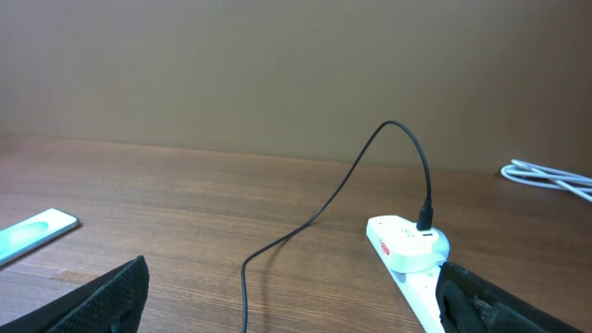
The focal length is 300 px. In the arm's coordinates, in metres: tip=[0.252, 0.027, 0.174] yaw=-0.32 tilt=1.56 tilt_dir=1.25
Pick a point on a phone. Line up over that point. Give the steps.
Phone: pixel (33, 231)
Going straight down, the gripper lands: below the image
Offset right in the image: about -0.334 m
Offset up in the image: about 0.240 m
Image right, in the arm's axes = (cos(yaw), sin(yaw)) = (cos(-0.32), sin(-0.32)) = (0.949, -0.315)
Image up, in the arm's axes = (-sin(yaw), cos(yaw)) = (0.315, 0.949)
Move = offset right * image right + offset up * image up = -0.334 * (0.949, -0.315) + 0.240 * (0.315, 0.949) = (-0.241, 0.333) m
Target = tip + move = (0.252, 0.027) + (-0.241, 0.333) = (0.011, 0.360) m
Distance to move = sqrt((-0.241)^2 + 0.333^2) = 0.411 m
Already lined up (within 0.02 m)? 0.411 >= 0.02, so no
